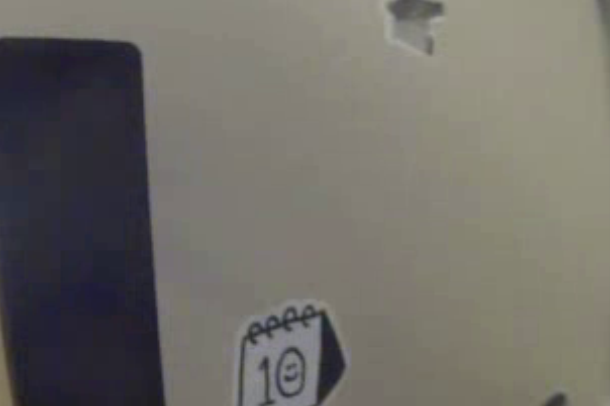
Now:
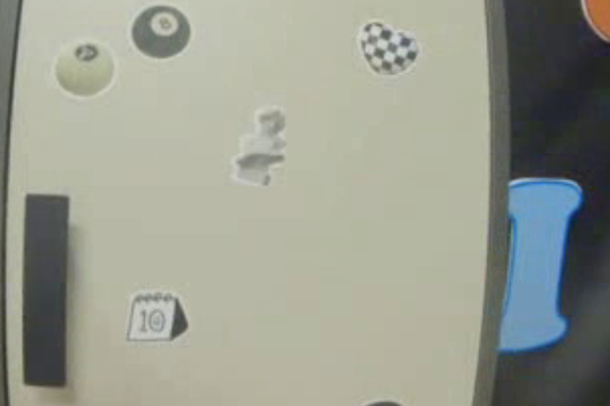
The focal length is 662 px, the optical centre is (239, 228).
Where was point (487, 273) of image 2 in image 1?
out of view
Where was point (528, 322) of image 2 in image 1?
out of view
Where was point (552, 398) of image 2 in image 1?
out of view
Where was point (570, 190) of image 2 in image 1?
out of view
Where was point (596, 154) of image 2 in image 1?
out of view
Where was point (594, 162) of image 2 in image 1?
out of view
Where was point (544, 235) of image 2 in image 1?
out of view
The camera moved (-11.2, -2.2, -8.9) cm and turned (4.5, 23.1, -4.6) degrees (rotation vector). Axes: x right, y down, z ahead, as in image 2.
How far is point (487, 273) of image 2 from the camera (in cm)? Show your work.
Match in image 1: out of view, so can't triangulate
Depth: about 45.8 cm
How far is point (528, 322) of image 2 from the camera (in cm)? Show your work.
Match in image 1: out of view, so can't triangulate
Depth: about 98.2 cm
